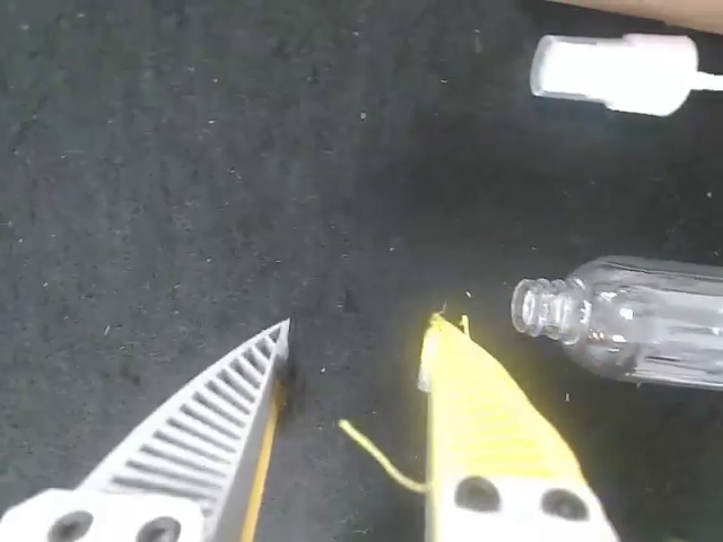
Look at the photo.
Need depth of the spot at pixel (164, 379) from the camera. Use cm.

19.7 cm

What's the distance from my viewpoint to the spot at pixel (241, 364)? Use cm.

11.4 cm

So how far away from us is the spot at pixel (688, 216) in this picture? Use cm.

18.2 cm

